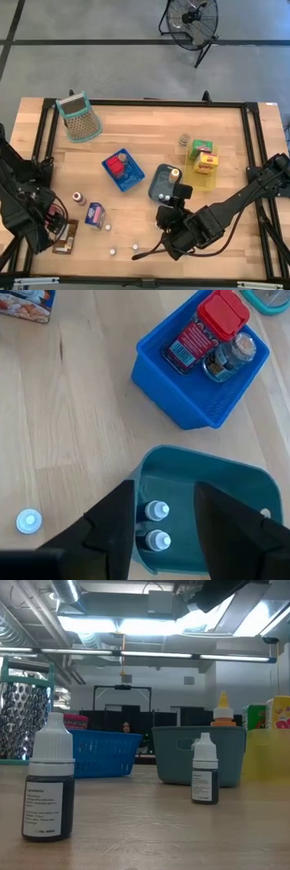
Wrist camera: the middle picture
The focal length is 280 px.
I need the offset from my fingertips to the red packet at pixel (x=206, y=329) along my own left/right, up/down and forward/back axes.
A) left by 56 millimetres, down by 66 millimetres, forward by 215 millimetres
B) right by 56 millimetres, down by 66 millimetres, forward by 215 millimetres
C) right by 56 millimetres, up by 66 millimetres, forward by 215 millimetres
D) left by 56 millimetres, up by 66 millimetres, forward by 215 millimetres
C)
